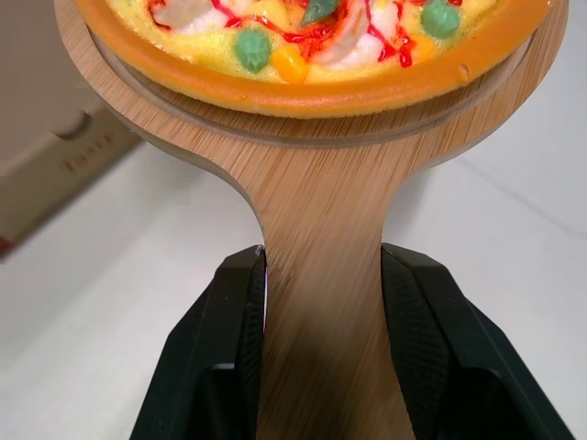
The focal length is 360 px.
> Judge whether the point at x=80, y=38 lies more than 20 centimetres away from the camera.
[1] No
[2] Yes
1
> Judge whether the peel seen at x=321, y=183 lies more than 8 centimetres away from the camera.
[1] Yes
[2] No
1
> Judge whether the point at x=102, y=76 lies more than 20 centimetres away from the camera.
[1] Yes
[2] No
2
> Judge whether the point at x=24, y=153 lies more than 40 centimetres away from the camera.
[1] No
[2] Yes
1
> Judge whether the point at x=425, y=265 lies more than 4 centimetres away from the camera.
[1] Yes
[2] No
1
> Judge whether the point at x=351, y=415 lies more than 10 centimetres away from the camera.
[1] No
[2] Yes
1
